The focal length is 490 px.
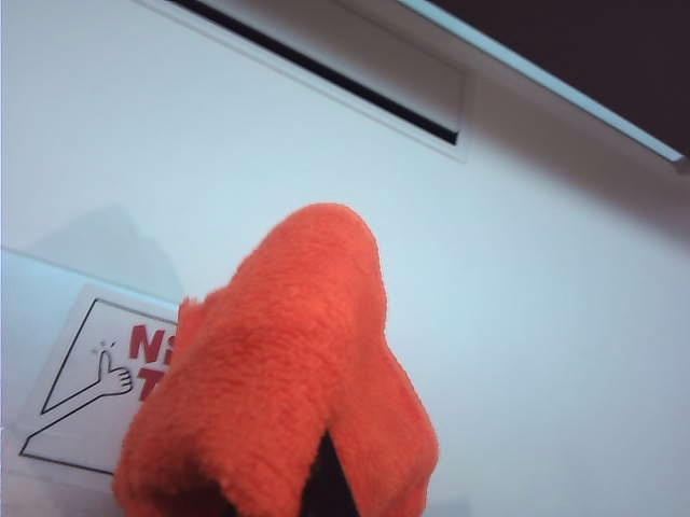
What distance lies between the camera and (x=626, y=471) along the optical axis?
38.3 centimetres

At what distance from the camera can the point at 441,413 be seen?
33.1 cm

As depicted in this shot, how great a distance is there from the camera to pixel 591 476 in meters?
0.37

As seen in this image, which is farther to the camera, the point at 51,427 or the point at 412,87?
the point at 412,87

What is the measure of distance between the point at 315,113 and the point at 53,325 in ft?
0.76

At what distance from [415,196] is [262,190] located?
0.412ft

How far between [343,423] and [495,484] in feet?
0.90

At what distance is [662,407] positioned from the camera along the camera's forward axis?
42.6cm

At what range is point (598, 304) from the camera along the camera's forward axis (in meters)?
0.44

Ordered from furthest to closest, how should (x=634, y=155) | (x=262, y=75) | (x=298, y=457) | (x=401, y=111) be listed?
(x=634, y=155), (x=401, y=111), (x=262, y=75), (x=298, y=457)

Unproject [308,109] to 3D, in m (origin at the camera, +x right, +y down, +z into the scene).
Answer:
(-0.032, -0.113, 0.375)

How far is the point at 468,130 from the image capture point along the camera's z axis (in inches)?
17.52

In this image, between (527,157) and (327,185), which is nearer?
(327,185)

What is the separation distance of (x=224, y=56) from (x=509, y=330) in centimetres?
29.7

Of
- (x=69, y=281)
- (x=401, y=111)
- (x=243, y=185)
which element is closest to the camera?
(x=69, y=281)

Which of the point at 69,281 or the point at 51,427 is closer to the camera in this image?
the point at 51,427

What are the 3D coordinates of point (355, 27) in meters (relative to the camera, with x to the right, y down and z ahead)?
(0.004, -0.201, 0.430)

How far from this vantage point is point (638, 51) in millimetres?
462

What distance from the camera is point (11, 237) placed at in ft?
0.84

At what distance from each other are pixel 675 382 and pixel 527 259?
18.3 centimetres

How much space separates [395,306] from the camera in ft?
1.13

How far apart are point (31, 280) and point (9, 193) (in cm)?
6.1

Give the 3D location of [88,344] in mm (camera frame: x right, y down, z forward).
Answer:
(-127, 42, 238)
